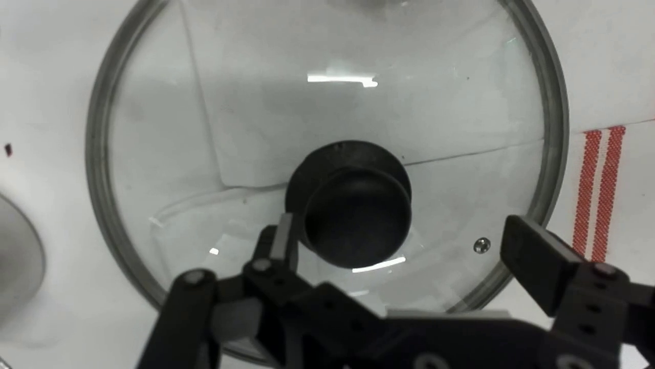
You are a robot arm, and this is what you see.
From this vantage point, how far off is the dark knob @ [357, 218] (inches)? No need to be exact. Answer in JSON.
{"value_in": 6}
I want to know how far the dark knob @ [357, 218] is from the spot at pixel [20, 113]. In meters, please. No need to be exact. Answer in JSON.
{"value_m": 0.18}
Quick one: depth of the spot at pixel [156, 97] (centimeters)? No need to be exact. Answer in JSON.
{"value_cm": 19}
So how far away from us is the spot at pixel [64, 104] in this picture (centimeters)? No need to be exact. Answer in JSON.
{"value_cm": 19}
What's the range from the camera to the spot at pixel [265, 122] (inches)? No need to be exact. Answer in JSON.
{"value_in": 8}
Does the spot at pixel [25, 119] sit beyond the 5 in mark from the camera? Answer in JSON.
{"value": true}
